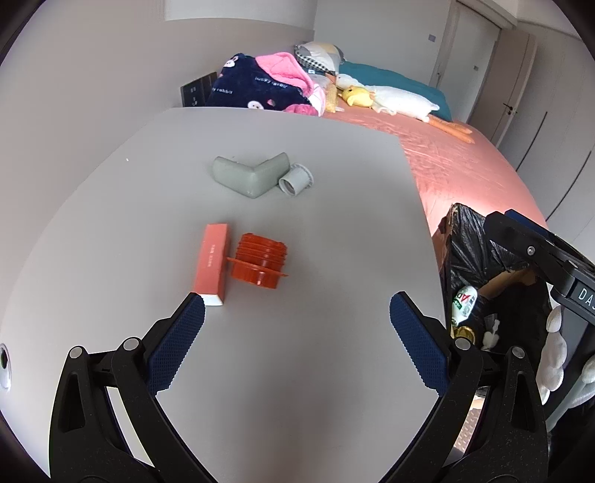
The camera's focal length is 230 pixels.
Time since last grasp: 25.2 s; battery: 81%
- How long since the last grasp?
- It has been 25.2 s since the last grasp.
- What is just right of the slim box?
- A ridged plastic piece
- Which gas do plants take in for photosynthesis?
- Carbon dioxide
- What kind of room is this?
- Bedroom
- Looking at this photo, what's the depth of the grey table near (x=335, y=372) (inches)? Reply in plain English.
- That's 5.5 inches.
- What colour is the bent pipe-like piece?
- The bent piece is grey-green.
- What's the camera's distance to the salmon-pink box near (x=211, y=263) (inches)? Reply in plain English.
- Its depth is about 6.4 inches.
